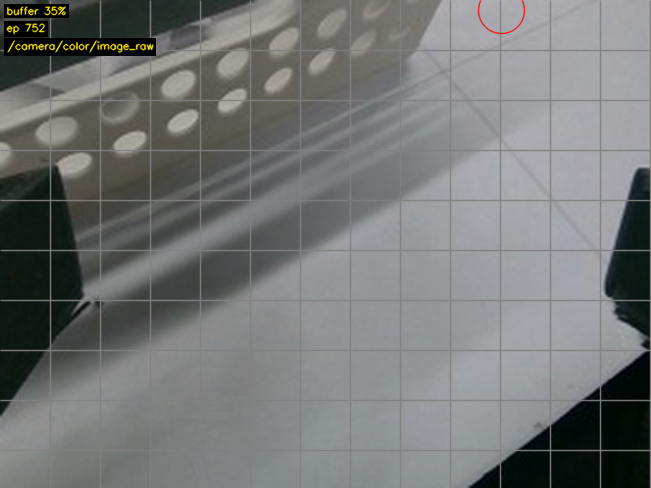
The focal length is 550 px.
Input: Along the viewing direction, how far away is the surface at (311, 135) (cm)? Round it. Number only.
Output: 17
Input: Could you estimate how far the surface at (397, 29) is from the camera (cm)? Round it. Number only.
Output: 17
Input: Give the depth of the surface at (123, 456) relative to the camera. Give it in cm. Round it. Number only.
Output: 13
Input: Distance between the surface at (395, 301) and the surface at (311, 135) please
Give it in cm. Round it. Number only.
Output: 6
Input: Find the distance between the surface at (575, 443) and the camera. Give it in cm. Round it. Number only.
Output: 15
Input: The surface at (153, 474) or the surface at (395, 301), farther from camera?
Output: surface at (395, 301)
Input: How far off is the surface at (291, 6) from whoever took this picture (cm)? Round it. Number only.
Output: 13
